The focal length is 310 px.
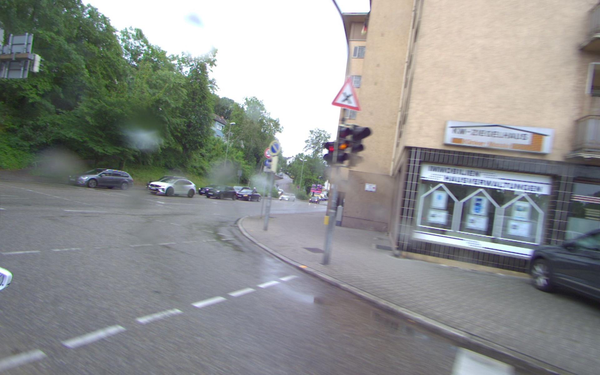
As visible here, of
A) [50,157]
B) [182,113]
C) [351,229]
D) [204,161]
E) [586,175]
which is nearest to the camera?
[586,175]

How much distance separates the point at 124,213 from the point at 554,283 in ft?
44.9

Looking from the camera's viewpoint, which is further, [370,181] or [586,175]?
[370,181]

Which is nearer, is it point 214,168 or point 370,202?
point 370,202

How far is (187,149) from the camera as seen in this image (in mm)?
42040

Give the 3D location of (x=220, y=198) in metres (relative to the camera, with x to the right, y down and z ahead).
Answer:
(-8.05, 0.28, 30.67)

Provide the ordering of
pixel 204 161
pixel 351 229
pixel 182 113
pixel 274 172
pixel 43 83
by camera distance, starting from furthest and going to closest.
1. pixel 204 161
2. pixel 182 113
3. pixel 43 83
4. pixel 351 229
5. pixel 274 172

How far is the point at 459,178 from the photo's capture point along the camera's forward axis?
9.10 meters

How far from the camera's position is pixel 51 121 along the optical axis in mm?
28207

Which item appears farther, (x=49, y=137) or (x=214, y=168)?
(x=214, y=168)

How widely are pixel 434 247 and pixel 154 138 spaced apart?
108 ft

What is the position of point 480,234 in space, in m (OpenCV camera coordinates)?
(5.31, 1.11, 9.14)

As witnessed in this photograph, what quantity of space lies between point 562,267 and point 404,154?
461 cm

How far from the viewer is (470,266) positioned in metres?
8.88

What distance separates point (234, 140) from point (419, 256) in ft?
227

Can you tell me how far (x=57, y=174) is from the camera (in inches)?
995

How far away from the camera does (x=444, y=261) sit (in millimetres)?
9034

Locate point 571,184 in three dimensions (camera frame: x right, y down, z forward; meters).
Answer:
(7.18, -0.28, 8.19)

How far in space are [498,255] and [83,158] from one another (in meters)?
36.9

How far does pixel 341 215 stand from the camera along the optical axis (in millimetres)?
18971

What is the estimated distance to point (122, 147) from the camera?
29.8 metres

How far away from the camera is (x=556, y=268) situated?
6.67 metres

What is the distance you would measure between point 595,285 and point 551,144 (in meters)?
4.07
